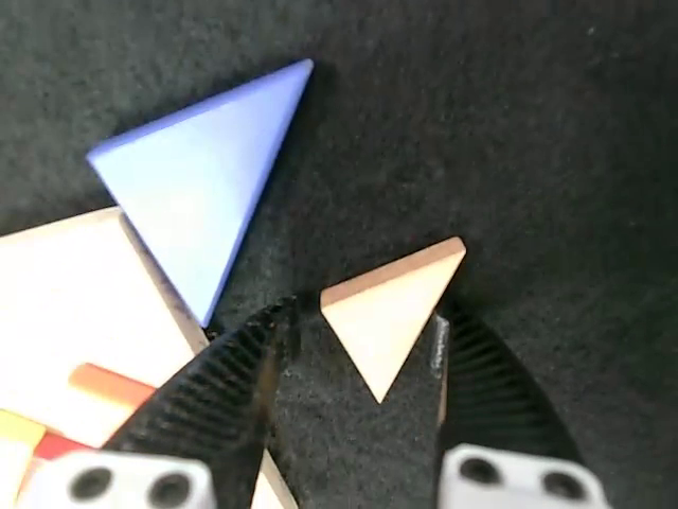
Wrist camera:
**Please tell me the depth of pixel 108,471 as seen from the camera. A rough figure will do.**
~8 centimeters.

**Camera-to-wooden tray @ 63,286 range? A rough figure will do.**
~12 centimeters.

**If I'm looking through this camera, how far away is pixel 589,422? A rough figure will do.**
~14 centimeters.

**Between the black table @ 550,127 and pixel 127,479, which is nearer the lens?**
Pixel 127,479.

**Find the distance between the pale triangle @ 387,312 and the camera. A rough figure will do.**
~12 centimeters.

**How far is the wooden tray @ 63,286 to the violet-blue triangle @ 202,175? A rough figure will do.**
~5 centimeters.

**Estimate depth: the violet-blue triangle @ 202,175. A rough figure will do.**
~10 centimeters.

